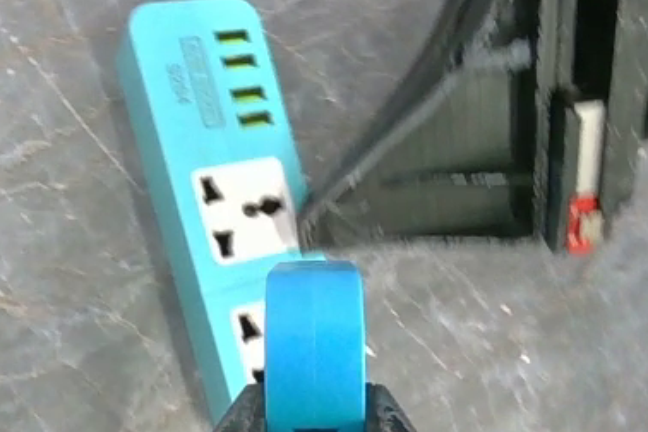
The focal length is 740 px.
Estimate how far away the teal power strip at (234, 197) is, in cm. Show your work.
Actual size ≈ 5.4 cm
Endpoints: (157, 218), (303, 179)
Size in pixels = √((303 - 157)² + (218 - 179)²) = 151 px
Distance = focal length · actual size / size in pixels = 740 · 5.4 / 151 = 26.5 cm
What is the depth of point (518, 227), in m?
0.246
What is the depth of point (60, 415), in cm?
25.8
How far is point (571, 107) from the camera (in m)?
0.208
